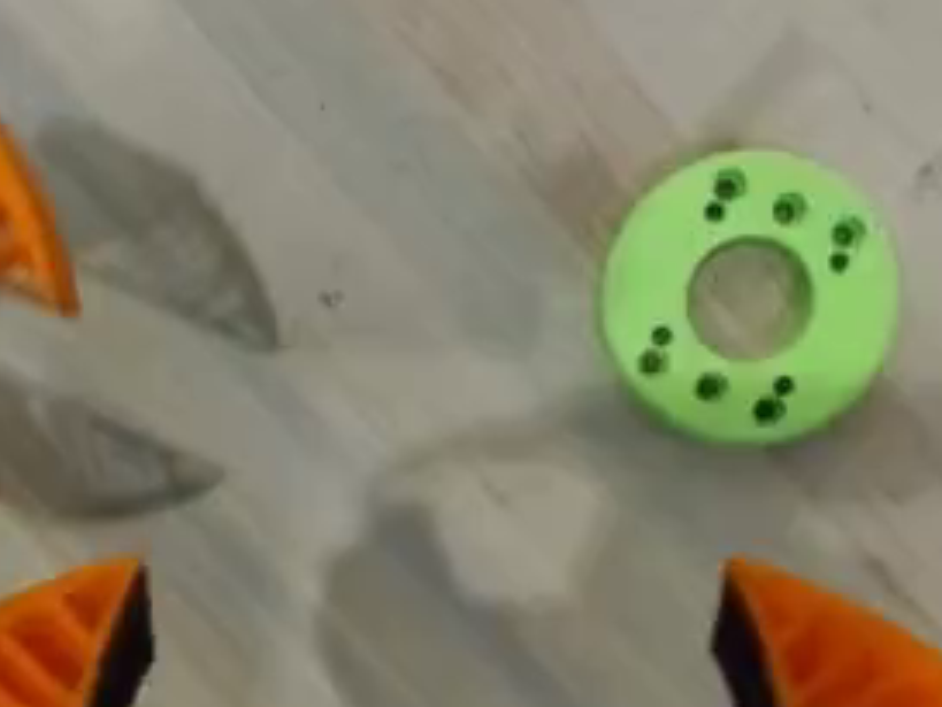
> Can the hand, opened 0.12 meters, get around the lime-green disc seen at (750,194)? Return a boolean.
true
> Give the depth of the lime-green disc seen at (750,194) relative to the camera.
37.8 centimeters
